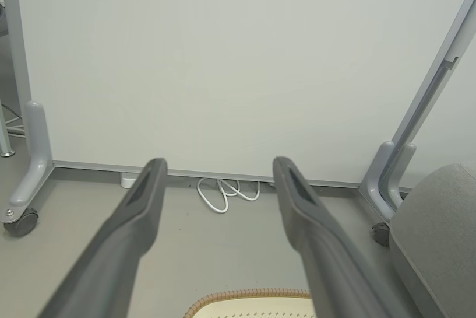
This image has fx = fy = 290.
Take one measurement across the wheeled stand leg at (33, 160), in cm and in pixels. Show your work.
Physical size ≈ 27.7 cm
Edges: (15, 235), (44, 116)
Size in pixels = √((44 − 15)² + (235 − 116)²) = 122 px
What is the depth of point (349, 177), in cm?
89.0
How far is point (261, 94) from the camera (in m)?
0.71
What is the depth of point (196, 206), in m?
0.80
